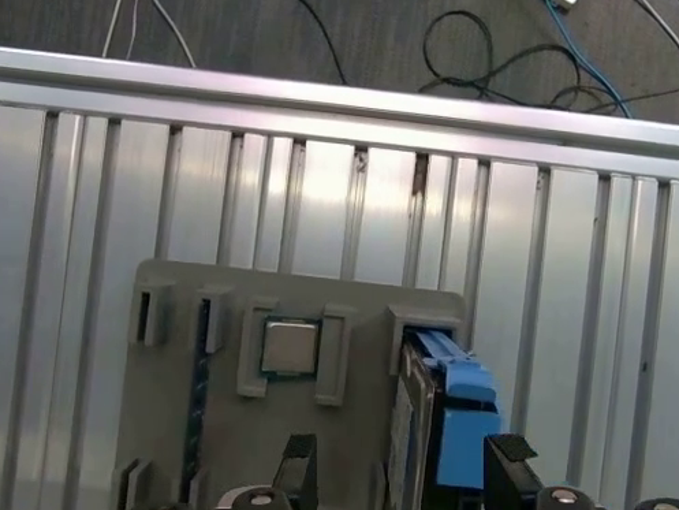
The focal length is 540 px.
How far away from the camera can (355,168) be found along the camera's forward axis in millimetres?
356

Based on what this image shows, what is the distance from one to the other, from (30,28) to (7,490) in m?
1.181

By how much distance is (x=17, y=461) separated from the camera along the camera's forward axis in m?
0.357

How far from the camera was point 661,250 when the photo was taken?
0.343m

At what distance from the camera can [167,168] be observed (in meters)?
0.356

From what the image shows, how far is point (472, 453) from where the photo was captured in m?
0.185

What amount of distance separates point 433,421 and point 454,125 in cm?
22.0

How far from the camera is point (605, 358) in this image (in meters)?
0.342

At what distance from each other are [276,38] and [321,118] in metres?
0.941

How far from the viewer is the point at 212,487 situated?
0.341 m

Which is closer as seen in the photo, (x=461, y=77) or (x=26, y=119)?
(x=26, y=119)

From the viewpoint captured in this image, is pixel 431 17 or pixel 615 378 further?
pixel 431 17

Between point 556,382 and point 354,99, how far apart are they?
224mm

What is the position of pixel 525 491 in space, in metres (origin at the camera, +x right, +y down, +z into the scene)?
(0.040, 0.051, 0.115)

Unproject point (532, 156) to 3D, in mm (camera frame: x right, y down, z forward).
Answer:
(125, -64, 344)

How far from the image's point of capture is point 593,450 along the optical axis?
0.342m
